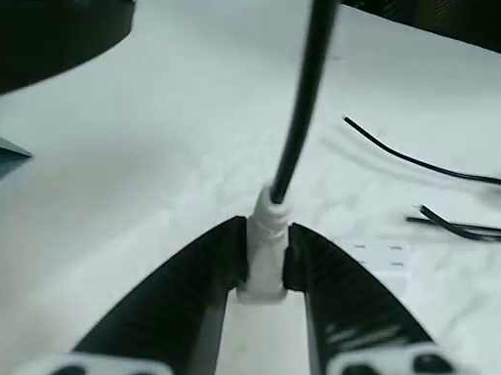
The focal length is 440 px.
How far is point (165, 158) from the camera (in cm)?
38.1
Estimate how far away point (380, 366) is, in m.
0.077
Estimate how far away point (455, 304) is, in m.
0.255
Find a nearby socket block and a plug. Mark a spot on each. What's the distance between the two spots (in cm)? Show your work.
Nearby socket block: at (381, 258), depth ≈ 27.7 cm
Plug: at (266, 258), depth ≈ 13.0 cm
Gap in the image plane ≈ 7.7 cm
Depth gap = 27.7 − 13.0 = 14.7 cm
Total distance = √(gap in the image plane² + depth gap²) = √(7.7² + 14.7²) = 16.6 cm
